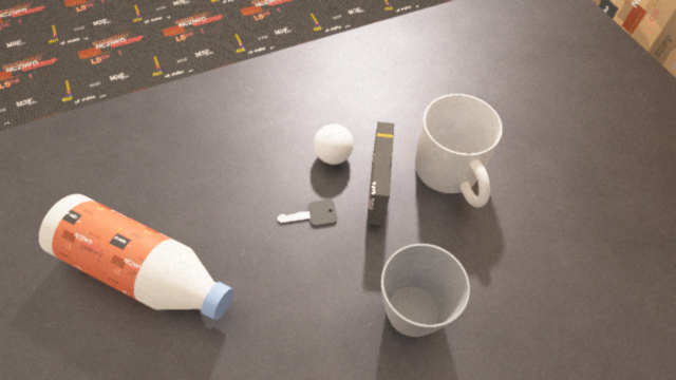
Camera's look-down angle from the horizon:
58 deg
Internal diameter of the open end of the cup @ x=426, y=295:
7 centimeters
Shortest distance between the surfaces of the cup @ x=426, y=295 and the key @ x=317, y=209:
9 centimeters
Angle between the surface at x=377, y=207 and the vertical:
0 deg
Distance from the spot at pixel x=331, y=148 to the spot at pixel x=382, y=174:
7 centimeters
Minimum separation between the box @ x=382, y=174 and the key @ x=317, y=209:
3 centimeters
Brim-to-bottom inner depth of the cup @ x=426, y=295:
7 centimeters
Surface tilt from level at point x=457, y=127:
87 deg
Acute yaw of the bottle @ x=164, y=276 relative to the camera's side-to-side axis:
26 deg
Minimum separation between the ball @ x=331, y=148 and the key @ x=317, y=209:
4 centimeters
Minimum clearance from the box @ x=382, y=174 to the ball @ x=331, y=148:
2 centimeters
